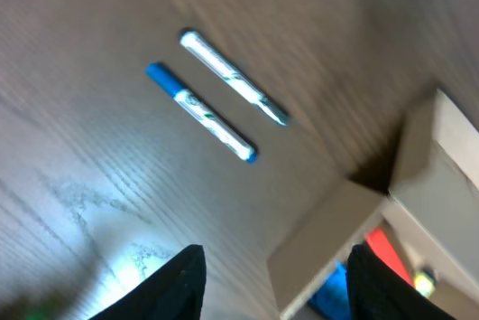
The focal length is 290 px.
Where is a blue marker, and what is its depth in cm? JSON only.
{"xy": [160, 74], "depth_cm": 28.7}
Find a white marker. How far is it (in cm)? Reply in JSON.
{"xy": [192, 41], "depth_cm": 28.6}
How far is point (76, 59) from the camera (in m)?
0.287
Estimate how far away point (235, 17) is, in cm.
30.2
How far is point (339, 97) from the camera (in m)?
0.328
